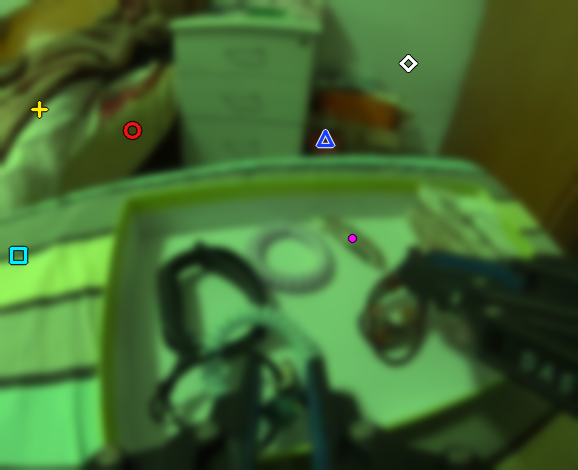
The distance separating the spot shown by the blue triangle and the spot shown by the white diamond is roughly 56 centimeters.
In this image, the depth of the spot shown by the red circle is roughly 70 centimeters.
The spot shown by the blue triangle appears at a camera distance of 102 centimeters.
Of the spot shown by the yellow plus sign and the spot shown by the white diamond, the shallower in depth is the spot shown by the yellow plus sign.
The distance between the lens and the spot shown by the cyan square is 18 centimeters.
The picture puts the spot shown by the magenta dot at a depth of 21 centimeters.
